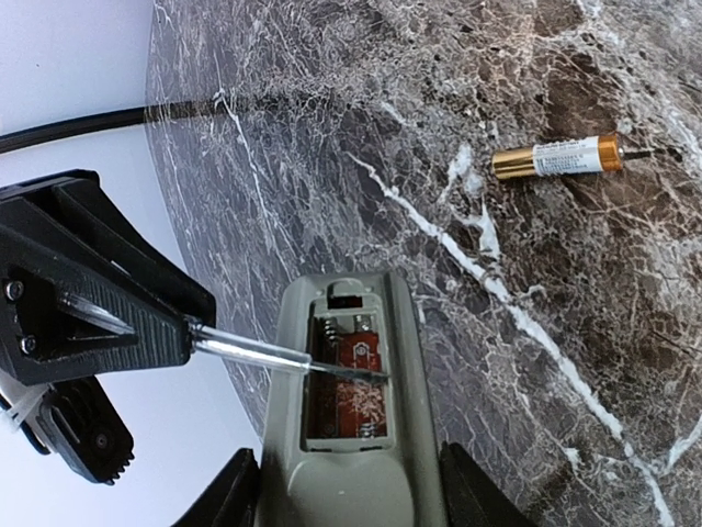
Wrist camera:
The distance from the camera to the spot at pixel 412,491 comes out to 8 cm.
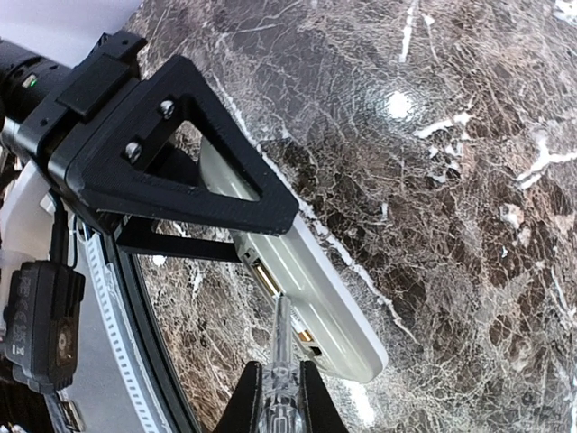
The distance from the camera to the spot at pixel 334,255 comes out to 21 cm.
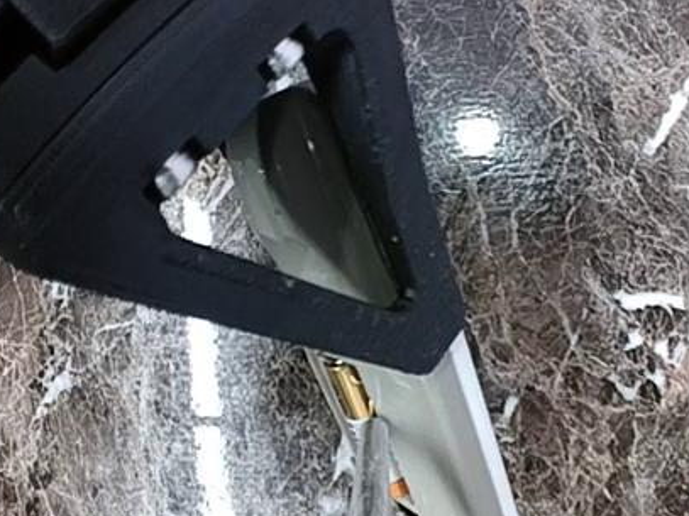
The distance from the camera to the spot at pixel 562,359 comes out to 18 cm.
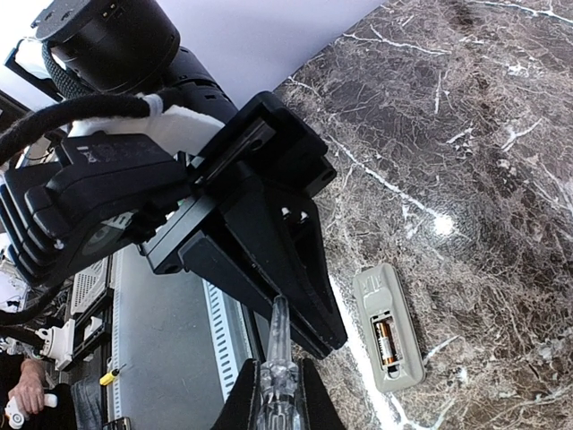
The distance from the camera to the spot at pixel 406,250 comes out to 32 cm.
